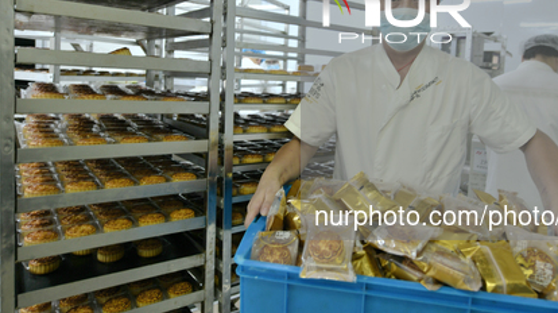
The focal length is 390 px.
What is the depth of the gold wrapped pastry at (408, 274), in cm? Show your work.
Edges: (380, 264), (441, 285)
True span ~ 13.2 cm
Span in the image = sqrt((441 - 380)**2 + (285 - 264)**2) = 65 px
Depth = focal length * true span / span in the image = 390 * 13.2 / 65 = 79.2 cm
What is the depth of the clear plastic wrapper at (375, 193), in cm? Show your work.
Edges: (356, 174), (395, 210)
True span ~ 15.4 cm
Span in the image = sqrt((395 - 356)**2 + (210 - 174)**2) = 53 px
Depth = focal length * true span / span in the image = 390 * 15.4 / 53 = 113.3 cm
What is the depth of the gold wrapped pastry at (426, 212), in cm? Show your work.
Edges: (427, 196), (427, 224)
True span ~ 7.6 cm
Span in the image = 224 - 196 = 28 px
Depth = focal length * true span / span in the image = 390 * 7.6 / 28 = 105.9 cm
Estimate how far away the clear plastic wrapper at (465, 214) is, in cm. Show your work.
Edges: (442, 196), (488, 238)
True span ~ 16.7 cm
Span in the image = sqrt((488 - 442)**2 + (238 - 196)**2) = 62 px
Depth = focal length * true span / span in the image = 390 * 16.7 / 62 = 105.0 cm
